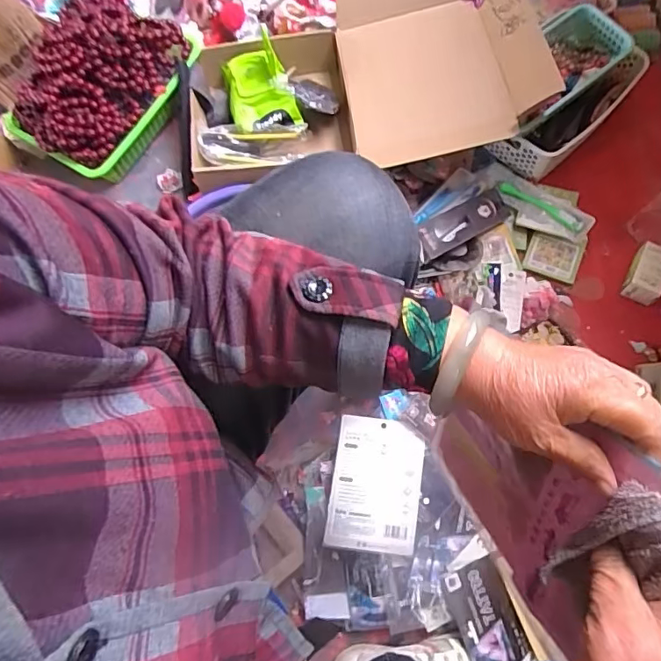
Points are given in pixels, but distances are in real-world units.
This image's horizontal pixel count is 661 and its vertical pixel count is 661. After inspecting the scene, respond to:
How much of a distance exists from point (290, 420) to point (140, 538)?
23.08 inches

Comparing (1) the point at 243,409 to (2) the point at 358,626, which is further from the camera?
(2) the point at 358,626

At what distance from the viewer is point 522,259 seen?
33.42 inches

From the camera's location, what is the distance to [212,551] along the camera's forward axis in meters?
0.284

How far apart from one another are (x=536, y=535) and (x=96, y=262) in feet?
1.033

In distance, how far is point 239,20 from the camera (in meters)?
1.089

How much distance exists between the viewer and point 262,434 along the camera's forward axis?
50.6 centimetres

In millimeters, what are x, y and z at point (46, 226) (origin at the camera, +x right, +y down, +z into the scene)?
(-128, -48, 256)

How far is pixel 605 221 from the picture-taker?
0.849m

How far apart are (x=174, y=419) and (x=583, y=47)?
956mm

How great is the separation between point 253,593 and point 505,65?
90.8 cm

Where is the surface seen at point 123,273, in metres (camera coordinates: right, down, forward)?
(-0.107, -0.030, 0.288)

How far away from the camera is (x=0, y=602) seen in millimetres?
171

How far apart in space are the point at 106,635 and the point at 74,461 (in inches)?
2.82

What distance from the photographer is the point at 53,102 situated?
0.953m

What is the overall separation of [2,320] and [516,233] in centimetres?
80.6

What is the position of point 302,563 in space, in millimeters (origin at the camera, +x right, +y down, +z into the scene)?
(-36, 333, 728)

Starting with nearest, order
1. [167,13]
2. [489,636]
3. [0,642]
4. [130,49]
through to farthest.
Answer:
[0,642] → [489,636] → [130,49] → [167,13]

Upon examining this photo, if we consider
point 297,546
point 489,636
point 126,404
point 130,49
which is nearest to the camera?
point 126,404

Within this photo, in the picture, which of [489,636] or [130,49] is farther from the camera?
[130,49]

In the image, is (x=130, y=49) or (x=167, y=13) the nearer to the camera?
(x=130, y=49)

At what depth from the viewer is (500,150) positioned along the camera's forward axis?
87.2 cm

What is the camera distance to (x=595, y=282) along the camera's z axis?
32.44 inches
